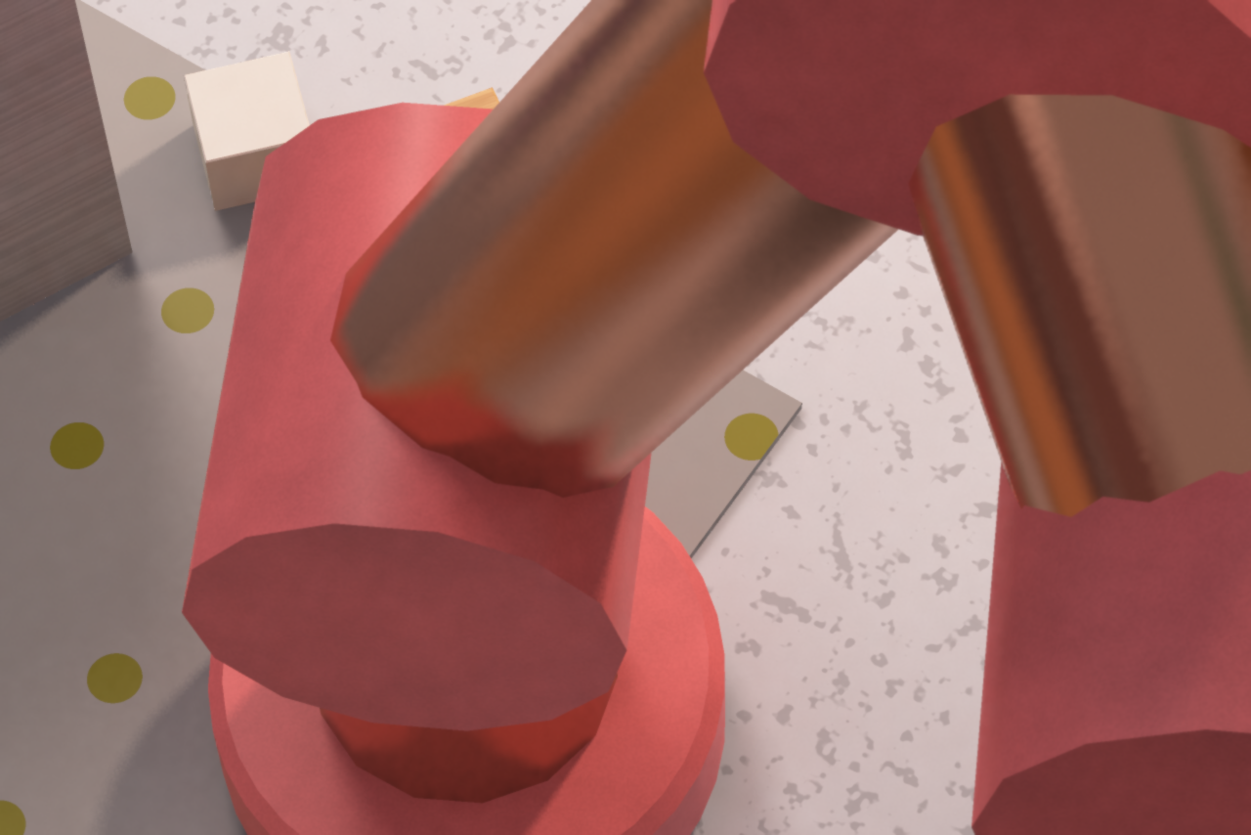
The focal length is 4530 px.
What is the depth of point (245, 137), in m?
1.24
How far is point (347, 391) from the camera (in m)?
0.98
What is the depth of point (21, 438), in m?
1.22
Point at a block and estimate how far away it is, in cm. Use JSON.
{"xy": [243, 122], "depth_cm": 123.9}
